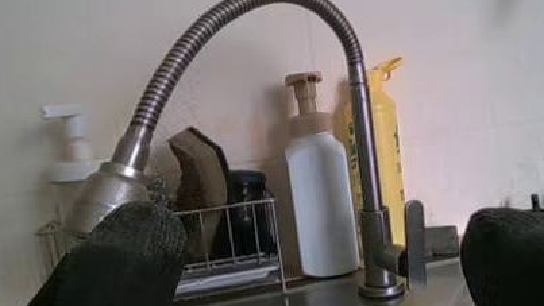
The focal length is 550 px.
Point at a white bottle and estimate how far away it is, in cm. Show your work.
Location: (317, 166)
Edges: (304, 72), (333, 275)
Apparent size = sqrt((333 - 304)^2 + (275 - 72)^2) = 205 px
True size ≈ 18.5 cm
Distance = focal length * true size / apparent size = 550 * 18.5 / 205 = 49.6 cm
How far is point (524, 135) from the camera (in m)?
0.59
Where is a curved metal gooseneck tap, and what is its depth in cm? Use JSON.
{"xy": [116, 184], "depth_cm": 28.7}
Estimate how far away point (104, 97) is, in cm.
51.3
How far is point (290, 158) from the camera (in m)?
0.49
